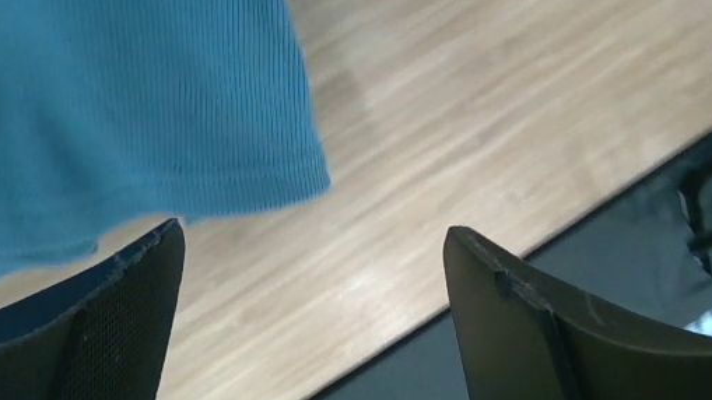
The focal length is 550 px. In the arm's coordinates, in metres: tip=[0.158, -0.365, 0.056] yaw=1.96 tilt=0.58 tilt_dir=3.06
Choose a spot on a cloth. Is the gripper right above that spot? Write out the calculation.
Cloth: pixel (94, 72)
Going straight down, the gripper lands at: (294, 199)
Offset right in the picture ≈ -0.053 m
Offset up in the picture ≈ 0.042 m
Picture right, in the arm's axes = (cos(yaw), sin(yaw)) = (cos(1.96), sin(1.96)) = (-0.379, 0.925)
Picture up, in the arm's axes = (-sin(yaw), cos(yaw)) = (-0.925, -0.379)
Move = offset right × picture right + offset up × picture up = -0.053 × (-0.379, 0.925) + 0.042 × (-0.925, -0.379) = (-0.019, -0.065) m
Target = tip + move = (0.158, -0.365) + (-0.019, -0.065) = (0.139, -0.430) m
Length of the move = √((-0.019)² + (-0.065)²) = 0.068 m
Lined up (within 0.02 m)? 0.068 ≥ 0.02, so no
